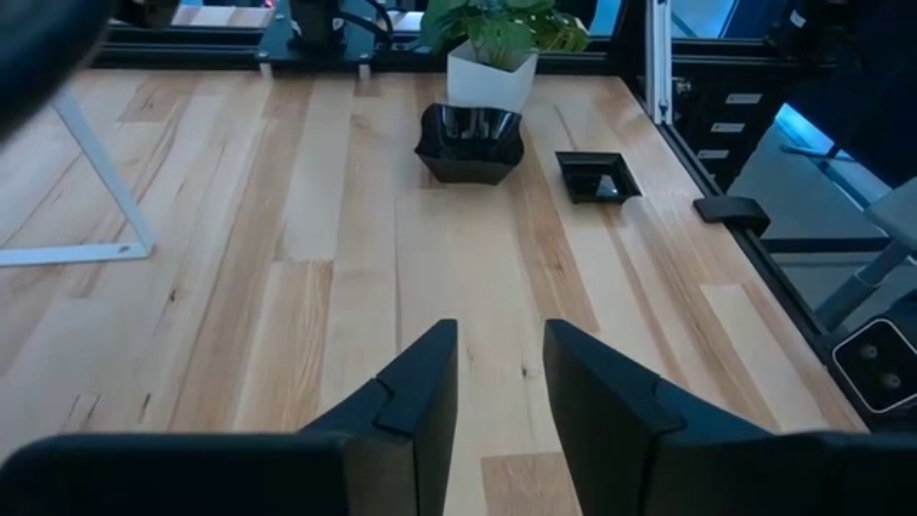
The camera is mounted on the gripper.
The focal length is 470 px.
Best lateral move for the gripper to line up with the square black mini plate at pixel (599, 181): right.
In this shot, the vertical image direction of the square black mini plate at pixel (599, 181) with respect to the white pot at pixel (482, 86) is down.
